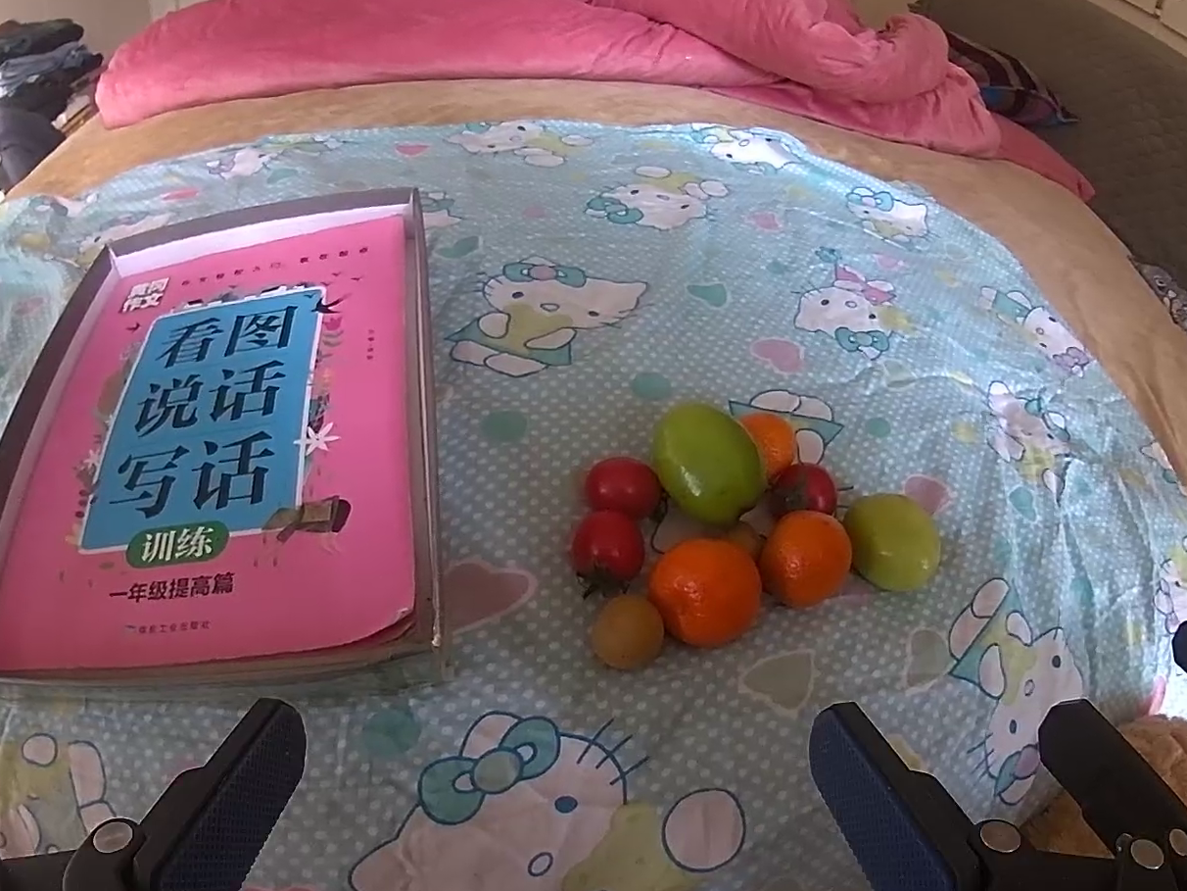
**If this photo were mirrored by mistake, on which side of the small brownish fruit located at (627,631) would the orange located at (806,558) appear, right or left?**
Left

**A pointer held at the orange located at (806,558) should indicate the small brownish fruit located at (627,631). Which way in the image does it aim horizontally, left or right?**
Left

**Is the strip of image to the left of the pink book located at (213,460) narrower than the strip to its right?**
Yes

